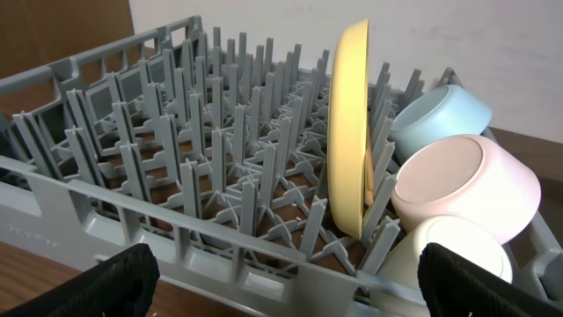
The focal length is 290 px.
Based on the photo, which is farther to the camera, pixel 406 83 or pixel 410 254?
pixel 406 83

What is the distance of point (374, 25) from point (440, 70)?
0.486 ft

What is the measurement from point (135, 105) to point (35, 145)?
186 millimetres

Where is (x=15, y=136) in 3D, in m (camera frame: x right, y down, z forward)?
(-0.274, -0.024, 0.288)

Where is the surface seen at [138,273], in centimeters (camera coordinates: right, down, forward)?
(-4.3, 3.4, 8.5)

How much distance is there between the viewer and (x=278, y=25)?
1.844ft

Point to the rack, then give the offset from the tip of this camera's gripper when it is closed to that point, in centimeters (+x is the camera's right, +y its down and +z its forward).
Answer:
(158,176), offset (-14.4, -1.4, 23.4)

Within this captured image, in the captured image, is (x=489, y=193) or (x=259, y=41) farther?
(x=259, y=41)

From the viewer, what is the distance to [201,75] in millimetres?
494

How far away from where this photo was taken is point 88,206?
0.199 meters

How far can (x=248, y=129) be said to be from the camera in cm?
39.8

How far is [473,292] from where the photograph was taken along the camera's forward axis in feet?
0.225

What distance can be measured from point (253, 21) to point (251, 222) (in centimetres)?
46.8

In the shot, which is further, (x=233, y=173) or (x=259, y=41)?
(x=259, y=41)

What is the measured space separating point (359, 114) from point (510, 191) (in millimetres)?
141

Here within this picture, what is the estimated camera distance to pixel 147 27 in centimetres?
64.2

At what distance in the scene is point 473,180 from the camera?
0.216 meters

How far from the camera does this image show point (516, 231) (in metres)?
0.208
